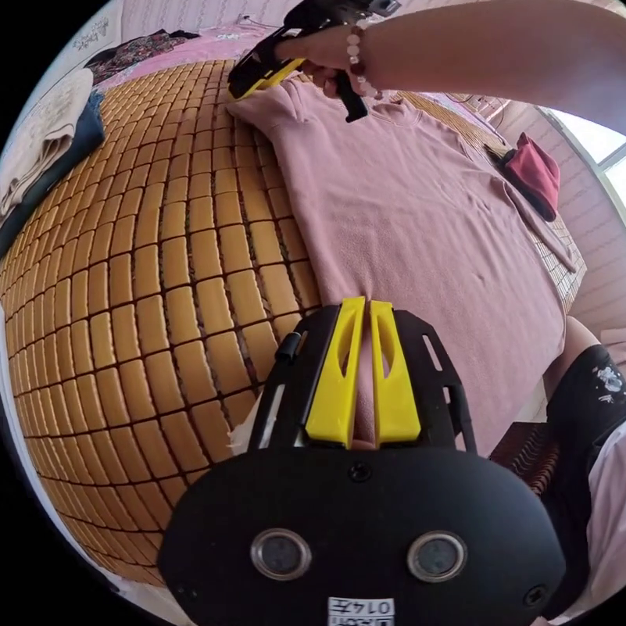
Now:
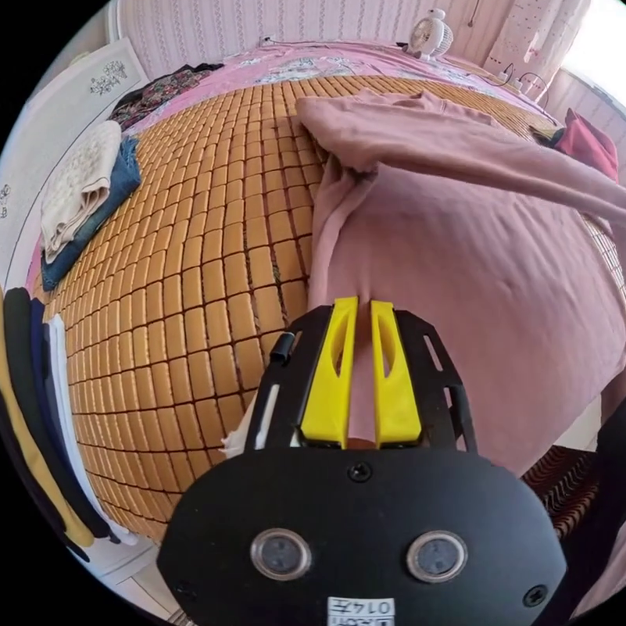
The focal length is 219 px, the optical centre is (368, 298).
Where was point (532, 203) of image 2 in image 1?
[490, 212]
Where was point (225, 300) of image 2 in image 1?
[222, 278]
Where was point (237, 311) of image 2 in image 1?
[241, 291]
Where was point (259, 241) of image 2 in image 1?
[260, 214]
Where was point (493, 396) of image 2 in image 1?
[480, 367]
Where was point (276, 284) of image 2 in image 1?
[284, 262]
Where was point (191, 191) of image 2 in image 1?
[167, 152]
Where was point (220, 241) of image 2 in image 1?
[211, 210]
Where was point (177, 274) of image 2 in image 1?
[154, 245]
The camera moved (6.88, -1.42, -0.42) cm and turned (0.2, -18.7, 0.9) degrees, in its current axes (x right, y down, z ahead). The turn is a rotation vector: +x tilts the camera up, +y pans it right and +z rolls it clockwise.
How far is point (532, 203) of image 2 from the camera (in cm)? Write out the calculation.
Match in image 1: (490, 212)
Lens distortion: too large to triangulate
Estimated depth ≈ 26.5 cm
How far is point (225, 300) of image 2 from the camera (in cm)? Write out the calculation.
Match in image 1: (222, 278)
Lens distortion: too large to triangulate
Estimated depth ≈ 16.8 cm
